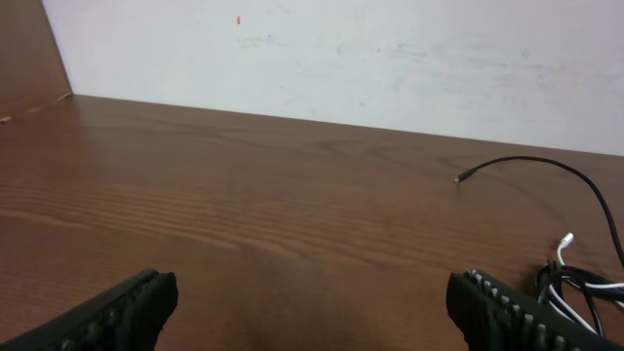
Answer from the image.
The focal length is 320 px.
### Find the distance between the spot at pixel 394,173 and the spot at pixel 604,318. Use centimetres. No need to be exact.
27 cm

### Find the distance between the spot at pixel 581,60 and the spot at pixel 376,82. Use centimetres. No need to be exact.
33 cm

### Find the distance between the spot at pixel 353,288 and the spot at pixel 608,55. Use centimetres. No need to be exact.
58 cm

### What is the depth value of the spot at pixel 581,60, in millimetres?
519 mm

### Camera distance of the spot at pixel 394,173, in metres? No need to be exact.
0.48 m

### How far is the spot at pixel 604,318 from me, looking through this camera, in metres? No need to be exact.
0.29 m

